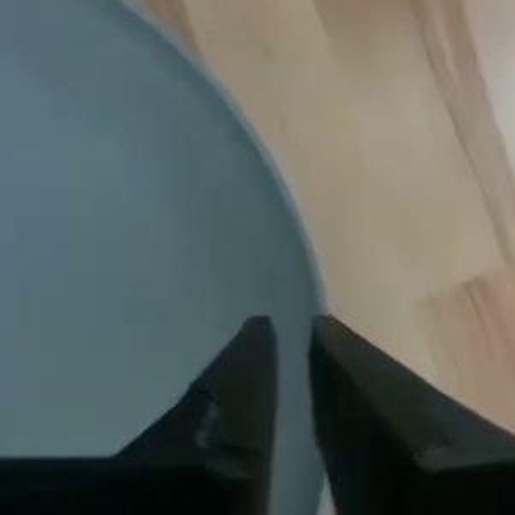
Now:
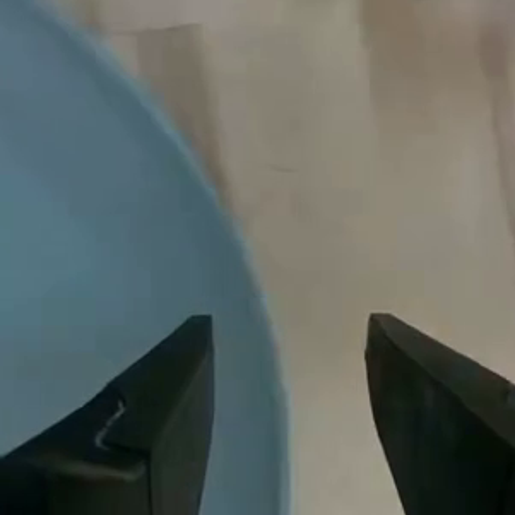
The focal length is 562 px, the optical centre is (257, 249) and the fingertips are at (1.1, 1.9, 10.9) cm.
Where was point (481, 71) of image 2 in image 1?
out of view
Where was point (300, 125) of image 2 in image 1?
[274, 52]
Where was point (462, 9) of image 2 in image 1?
out of view
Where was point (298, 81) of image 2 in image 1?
[266, 15]
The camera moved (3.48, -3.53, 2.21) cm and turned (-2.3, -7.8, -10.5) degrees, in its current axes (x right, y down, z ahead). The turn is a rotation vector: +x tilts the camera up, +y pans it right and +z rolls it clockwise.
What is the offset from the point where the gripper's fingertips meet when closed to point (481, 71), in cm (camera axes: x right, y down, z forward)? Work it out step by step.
Match in image 1: out of view, so can't triangulate
Depth ≈ 15.7 cm
Right of the camera = (x − centre x) × depth / focal length = (481 − 257) × 15.7 / 562 = 6.3 cm
Down from the camera = (y − centre y) × depth / focal length = (71 − 249) × 15.7 / 562 = -5.0 cm
Offset = (right, down, depth) − fingertips = (6.3, -5.0, 15.7) − (1.1, 1.9, 10.9) = (5.2, -6.9, 4.8) cm
Between the fingers? no
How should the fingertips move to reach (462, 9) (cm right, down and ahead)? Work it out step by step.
Match in image 1: out of view, so can't triangulate
Depth ≈ 15.6 cm
Right of the camera = (x − centre x) × depth / focal length = (462 − 257) × 15.6 / 562 = 5.7 cm
Down from the camera = (y − centre y) × depth / focal length = (9 − 249) × 15.6 / 562 = -6.7 cm
Offset = (right, down, depth) − fingertips = (5.7, -6.7, 15.6) − (1.1, 1.9, 10.9) = (4.6, -8.6, 4.7) cm
Between the fingers? no
